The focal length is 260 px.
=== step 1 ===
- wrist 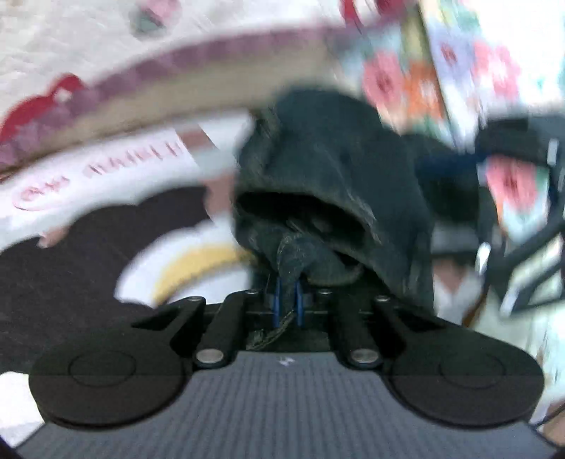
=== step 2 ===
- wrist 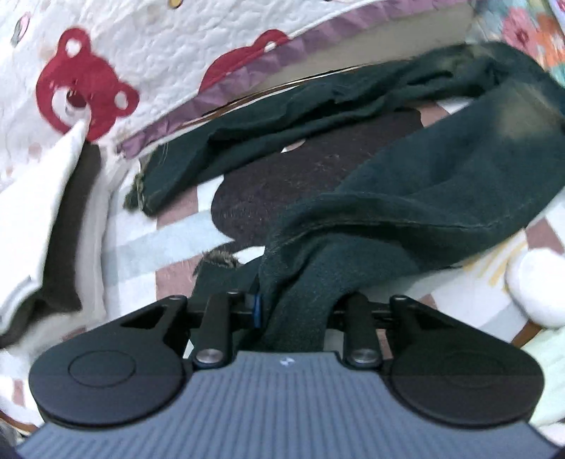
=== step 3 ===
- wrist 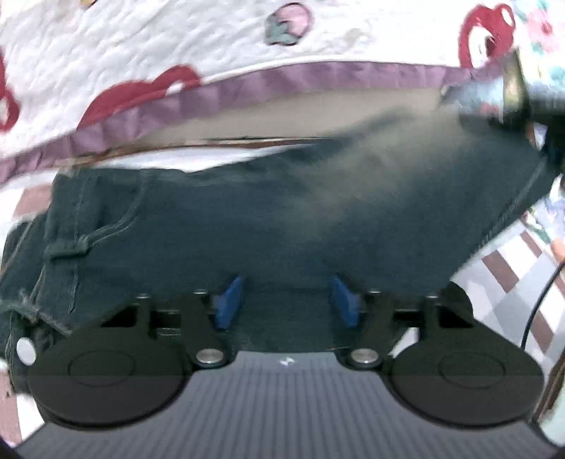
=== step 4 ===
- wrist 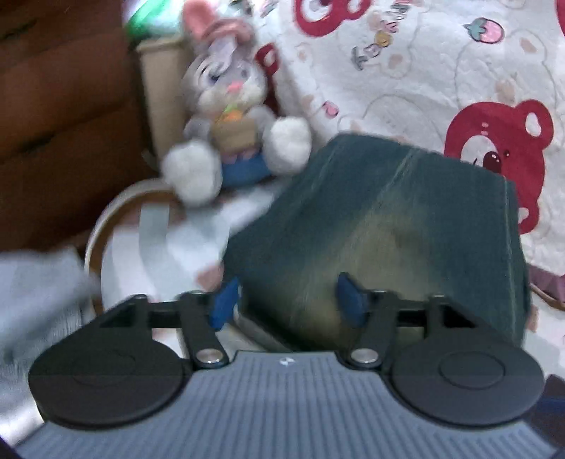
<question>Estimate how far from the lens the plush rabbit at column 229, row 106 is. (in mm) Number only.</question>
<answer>510</answer>
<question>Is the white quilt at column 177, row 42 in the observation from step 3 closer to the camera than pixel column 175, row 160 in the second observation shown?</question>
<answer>Yes.</answer>
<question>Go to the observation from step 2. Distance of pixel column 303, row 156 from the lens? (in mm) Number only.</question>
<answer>344</answer>
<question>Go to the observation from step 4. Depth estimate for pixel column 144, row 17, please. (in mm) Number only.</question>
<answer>379</answer>
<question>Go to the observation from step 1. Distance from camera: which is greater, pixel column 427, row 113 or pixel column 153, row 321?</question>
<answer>pixel column 427, row 113</answer>
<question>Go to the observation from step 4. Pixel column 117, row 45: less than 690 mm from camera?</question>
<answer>Yes.</answer>
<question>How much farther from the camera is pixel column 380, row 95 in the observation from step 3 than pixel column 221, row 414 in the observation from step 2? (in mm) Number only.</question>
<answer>364</answer>
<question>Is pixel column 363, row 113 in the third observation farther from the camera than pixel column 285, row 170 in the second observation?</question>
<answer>Yes.</answer>
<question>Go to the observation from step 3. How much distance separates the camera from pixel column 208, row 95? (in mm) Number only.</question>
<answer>328</answer>
